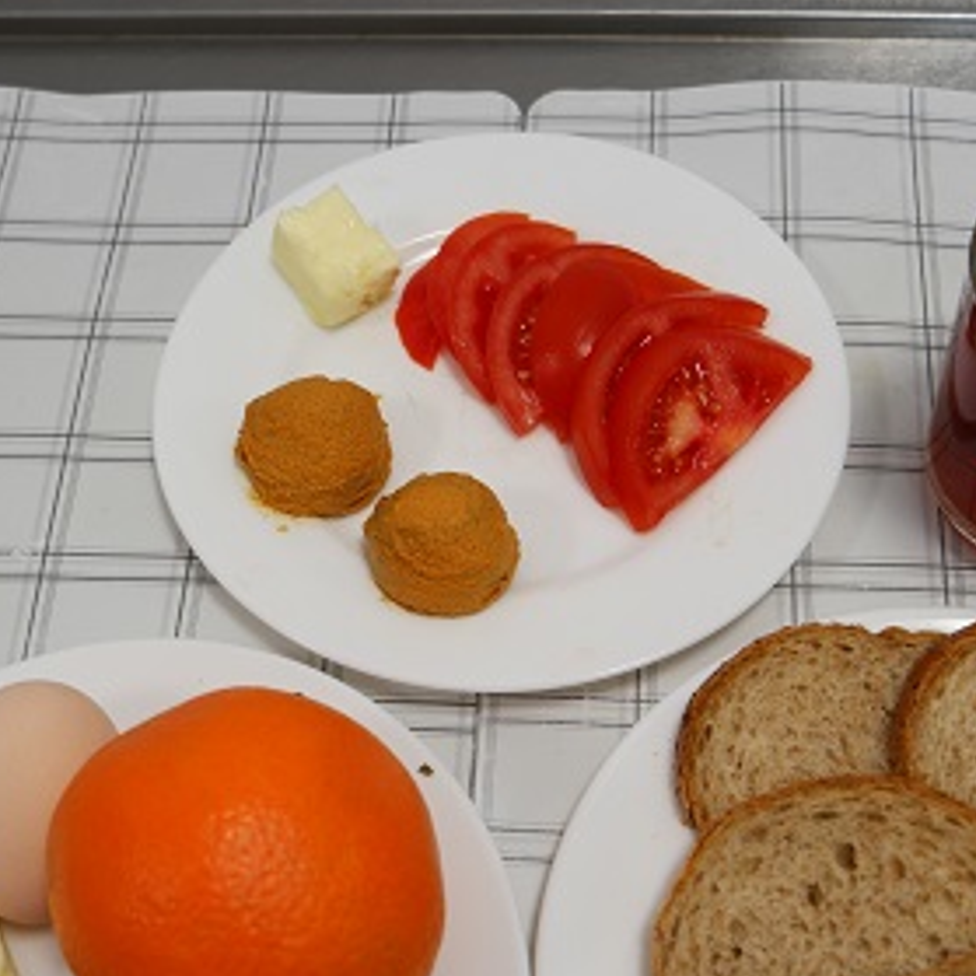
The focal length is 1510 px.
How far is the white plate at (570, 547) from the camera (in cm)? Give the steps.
Opposite edges: (151, 411), (850, 411)
Physical size ≈ 20.1 cm
Size in pixels = 850 − 151 = 699 px
Distance = focal length × physical size ÷ size in pixels = 1510 × 20.1 ÷ 699 = 43.4 cm
